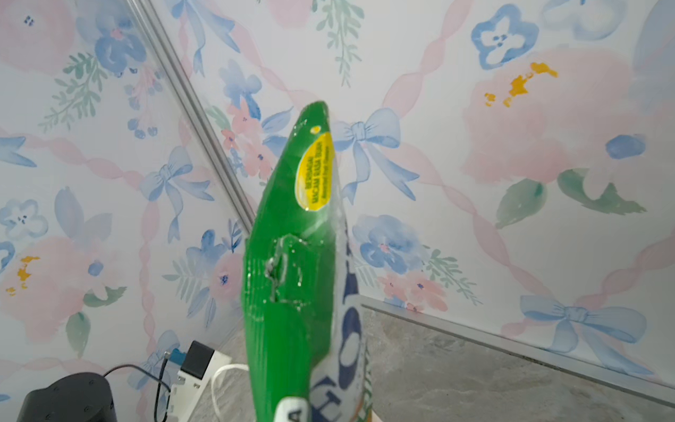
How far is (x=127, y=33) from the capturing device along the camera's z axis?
0.693 metres

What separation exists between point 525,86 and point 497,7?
8.8 cm

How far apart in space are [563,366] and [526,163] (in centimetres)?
32.3

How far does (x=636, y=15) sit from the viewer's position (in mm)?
391

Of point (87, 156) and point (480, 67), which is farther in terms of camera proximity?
point (87, 156)

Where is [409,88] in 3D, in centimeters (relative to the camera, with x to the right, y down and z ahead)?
(9.3, -15.5, 53.7)

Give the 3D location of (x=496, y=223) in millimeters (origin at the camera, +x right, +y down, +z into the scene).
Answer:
(227, 22, 578)

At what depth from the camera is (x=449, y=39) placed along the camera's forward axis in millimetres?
480

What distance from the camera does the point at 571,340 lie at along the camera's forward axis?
0.614 m

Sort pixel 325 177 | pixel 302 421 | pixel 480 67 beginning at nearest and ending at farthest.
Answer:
pixel 302 421 → pixel 325 177 → pixel 480 67

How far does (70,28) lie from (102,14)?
71 millimetres

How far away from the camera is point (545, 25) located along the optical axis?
428 millimetres

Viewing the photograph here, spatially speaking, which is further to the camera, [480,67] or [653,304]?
[653,304]

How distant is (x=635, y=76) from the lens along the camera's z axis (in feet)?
1.357

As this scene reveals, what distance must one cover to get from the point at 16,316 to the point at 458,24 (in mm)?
799

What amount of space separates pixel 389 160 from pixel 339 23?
0.205 metres

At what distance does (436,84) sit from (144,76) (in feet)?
1.903

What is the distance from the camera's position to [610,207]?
48.6cm

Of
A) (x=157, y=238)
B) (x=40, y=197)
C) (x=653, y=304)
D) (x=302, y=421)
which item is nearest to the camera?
(x=302, y=421)

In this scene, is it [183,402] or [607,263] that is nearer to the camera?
[183,402]

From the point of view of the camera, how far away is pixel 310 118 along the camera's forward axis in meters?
0.119

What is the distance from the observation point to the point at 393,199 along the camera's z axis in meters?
0.660

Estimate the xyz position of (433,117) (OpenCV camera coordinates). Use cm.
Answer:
(12.6, -11.8, 54.1)
